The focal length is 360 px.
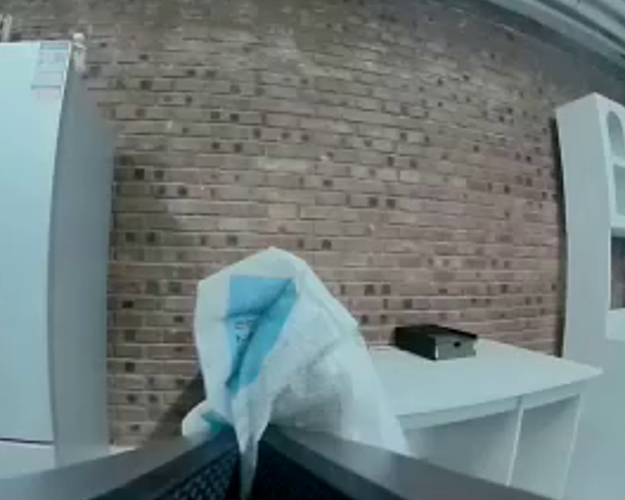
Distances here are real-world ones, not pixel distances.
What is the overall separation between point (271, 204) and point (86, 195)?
0.672 metres

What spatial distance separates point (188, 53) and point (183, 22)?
0.152 m

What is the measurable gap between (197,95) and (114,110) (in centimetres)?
32.0

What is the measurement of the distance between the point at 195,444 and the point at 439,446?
1.113 metres

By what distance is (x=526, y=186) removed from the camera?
1740mm

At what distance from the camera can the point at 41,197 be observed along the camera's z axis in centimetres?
57.4

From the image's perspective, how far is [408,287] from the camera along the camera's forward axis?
1.501 metres

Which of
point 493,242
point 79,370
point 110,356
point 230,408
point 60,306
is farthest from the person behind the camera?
point 493,242

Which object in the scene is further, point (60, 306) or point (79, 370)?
point (79, 370)

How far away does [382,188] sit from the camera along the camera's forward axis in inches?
58.30

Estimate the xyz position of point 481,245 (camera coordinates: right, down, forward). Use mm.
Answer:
(784, -24, 1630)

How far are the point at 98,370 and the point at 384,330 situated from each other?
3.538ft

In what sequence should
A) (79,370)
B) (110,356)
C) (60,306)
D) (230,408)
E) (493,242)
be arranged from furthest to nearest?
(493,242), (110,356), (79,370), (60,306), (230,408)

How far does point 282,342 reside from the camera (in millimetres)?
102

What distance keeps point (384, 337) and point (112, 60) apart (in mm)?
1554

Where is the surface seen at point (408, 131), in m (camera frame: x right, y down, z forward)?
(0.422, -0.512, 1.535)

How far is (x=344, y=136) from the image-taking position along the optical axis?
1.441 m

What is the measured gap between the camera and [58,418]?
0.600m

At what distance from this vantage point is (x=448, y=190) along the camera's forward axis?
1.583 meters

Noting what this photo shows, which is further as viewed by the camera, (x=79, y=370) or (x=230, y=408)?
(x=79, y=370)

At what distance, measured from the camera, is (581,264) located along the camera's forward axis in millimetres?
1644

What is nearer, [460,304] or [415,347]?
[415,347]

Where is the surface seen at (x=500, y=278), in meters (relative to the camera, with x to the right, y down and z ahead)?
(0.901, 0.130, 1.661)
